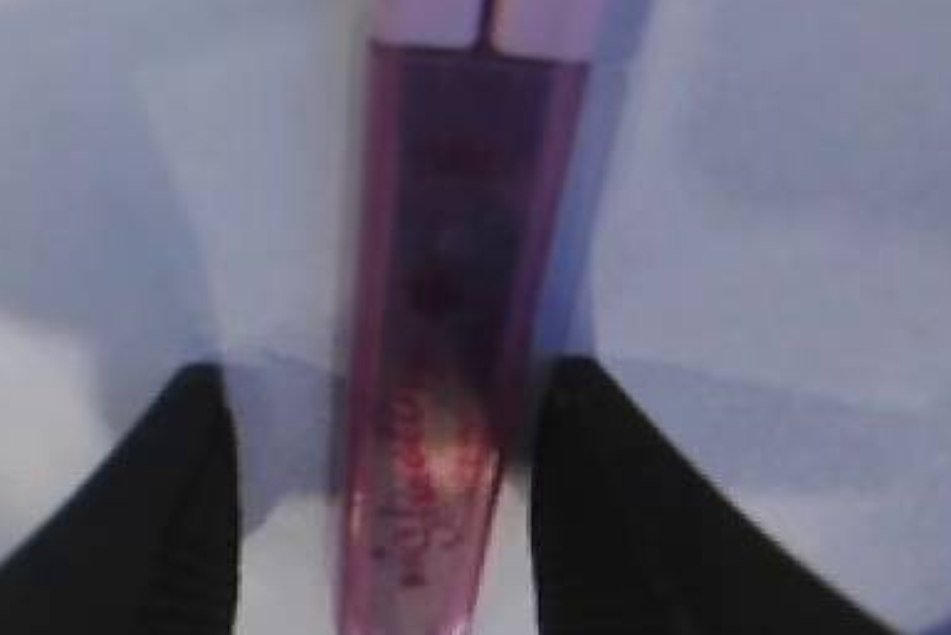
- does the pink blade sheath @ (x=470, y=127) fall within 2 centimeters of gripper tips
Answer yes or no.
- no
